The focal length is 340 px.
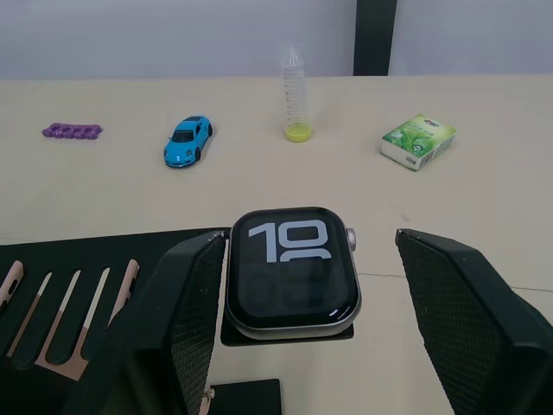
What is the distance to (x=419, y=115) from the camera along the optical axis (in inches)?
17.01

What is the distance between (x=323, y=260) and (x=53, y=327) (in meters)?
0.09

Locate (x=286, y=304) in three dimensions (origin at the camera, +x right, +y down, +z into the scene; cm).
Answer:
(0.2, 2.6, 8.9)

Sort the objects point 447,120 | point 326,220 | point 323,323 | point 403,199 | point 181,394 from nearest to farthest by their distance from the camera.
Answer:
point 181,394 → point 323,323 → point 326,220 → point 403,199 → point 447,120

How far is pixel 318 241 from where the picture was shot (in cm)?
10.4

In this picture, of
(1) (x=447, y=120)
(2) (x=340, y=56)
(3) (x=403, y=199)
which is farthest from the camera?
(2) (x=340, y=56)

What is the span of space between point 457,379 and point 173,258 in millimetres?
69

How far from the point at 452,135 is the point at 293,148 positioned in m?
0.19

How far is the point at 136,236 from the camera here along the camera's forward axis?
11.8 cm

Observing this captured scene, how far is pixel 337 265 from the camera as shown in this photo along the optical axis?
0.322ft

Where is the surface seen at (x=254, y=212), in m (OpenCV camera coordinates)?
(-0.008, 0.002, 0.112)

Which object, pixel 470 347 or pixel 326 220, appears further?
pixel 326 220

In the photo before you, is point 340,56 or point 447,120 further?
point 340,56

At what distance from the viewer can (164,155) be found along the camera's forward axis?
440mm

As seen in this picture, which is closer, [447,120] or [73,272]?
[73,272]

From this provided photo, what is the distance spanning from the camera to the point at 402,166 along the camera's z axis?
0.40 metres

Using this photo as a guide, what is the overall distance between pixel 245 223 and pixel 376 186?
301mm

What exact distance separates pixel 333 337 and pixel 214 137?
0.43 metres

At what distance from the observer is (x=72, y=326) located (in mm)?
104

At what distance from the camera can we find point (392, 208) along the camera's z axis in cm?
35.6

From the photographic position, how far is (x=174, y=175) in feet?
1.42

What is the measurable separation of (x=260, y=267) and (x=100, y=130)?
530mm

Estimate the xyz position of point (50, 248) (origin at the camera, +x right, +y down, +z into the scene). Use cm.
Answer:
(-8.2, 1.5, 12.2)
